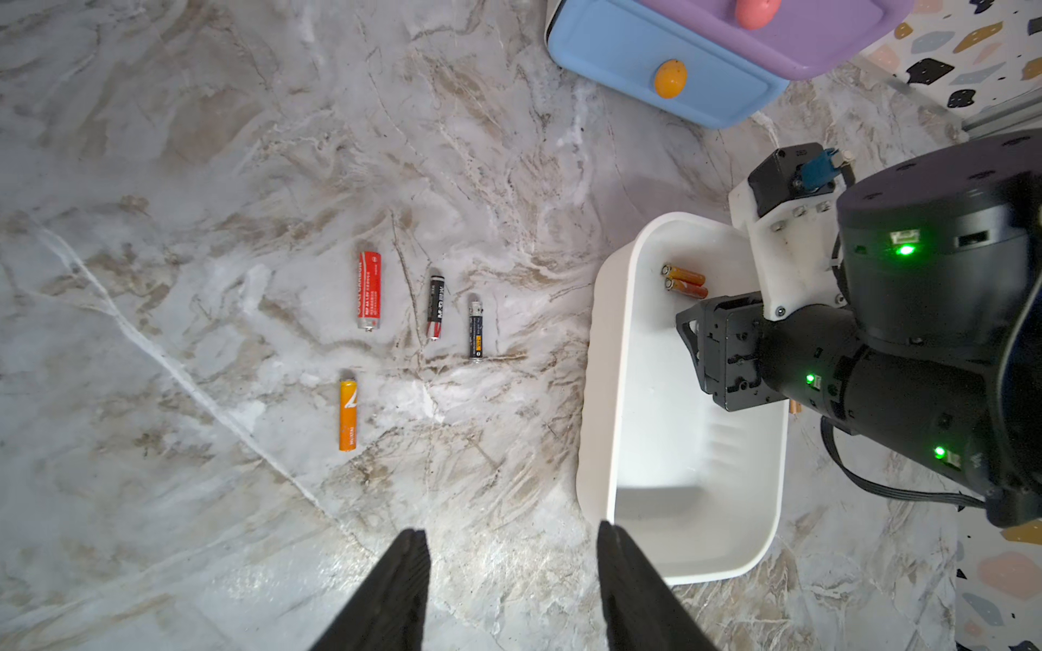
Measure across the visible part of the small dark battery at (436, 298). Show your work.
Real size ≈ 4.3 cm
Opposite edges: (433, 339), (438, 275)
Size in the image = √((438 - 433)² + (339 - 275)²) = 64 px
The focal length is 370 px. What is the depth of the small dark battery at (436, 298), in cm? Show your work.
Depth = focal length · real size / size in the image = 370 · 4.3 / 64 = 24.9 cm
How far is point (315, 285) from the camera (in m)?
0.239
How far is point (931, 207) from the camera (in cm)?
11.6
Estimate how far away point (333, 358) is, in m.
0.242
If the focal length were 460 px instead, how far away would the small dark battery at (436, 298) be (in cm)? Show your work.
Depth = focal length · real size / size in the image = 460 · 4.3 / 64 = 30.9 cm
